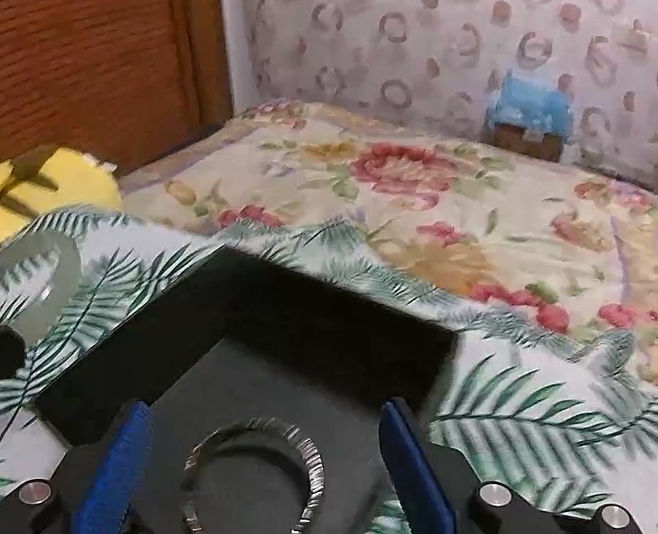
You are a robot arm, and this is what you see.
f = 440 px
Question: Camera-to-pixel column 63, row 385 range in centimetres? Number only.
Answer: 15.1

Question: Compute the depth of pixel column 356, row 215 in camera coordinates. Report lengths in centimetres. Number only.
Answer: 90.2

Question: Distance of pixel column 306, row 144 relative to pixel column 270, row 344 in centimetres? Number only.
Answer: 102.6

